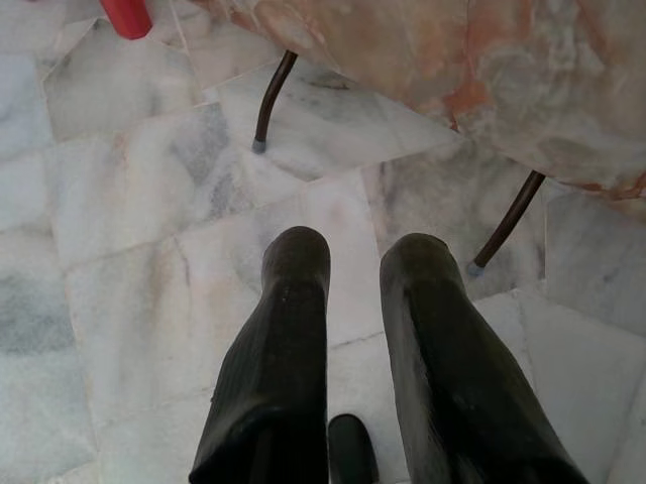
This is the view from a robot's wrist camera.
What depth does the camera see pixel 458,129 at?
53.2 cm, roughly.
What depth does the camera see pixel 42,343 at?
67.3 cm, roughly.
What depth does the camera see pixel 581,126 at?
44.0 cm, roughly.
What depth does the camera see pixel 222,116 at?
82.8 cm, roughly.
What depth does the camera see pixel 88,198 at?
76.3 cm, roughly.
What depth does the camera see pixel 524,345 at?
67.3 cm, roughly.
